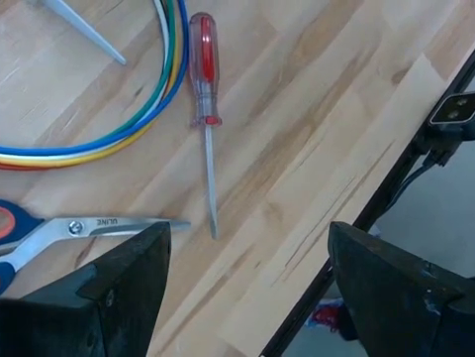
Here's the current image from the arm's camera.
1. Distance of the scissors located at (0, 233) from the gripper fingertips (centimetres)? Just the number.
21.9
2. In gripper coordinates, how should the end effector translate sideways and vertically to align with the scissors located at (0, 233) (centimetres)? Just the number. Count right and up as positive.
[-17.8, -6.2]
